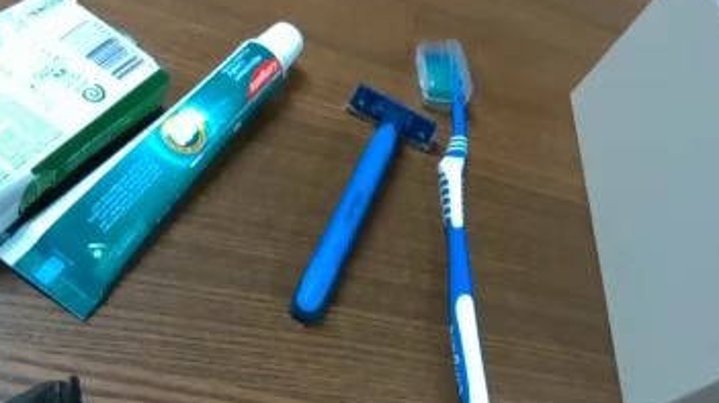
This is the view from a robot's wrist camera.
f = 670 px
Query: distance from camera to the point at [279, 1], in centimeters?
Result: 32.3 cm.
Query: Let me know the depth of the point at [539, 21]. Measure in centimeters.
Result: 39.5 cm.
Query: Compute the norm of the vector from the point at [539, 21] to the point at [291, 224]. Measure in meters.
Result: 0.227 m.
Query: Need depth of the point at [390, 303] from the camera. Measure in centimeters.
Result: 25.1 cm.
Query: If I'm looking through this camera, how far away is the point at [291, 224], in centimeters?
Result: 25.6 cm.
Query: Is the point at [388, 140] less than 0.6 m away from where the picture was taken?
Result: Yes.
